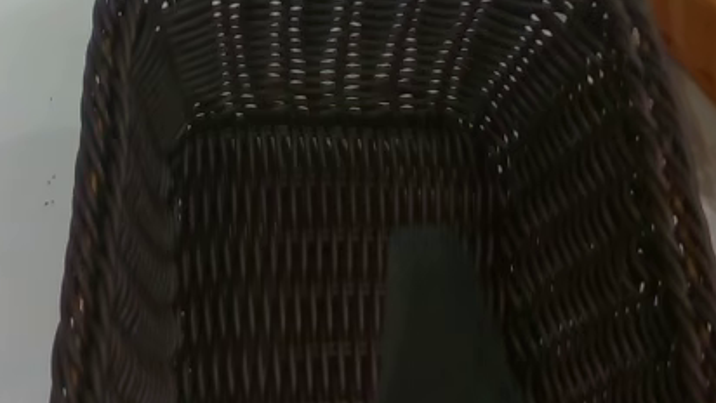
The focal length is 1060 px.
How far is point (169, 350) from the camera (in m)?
0.408
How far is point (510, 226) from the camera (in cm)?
43.7
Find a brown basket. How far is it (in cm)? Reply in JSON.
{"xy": [304, 89], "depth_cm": 45.8}
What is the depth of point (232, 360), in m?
0.410
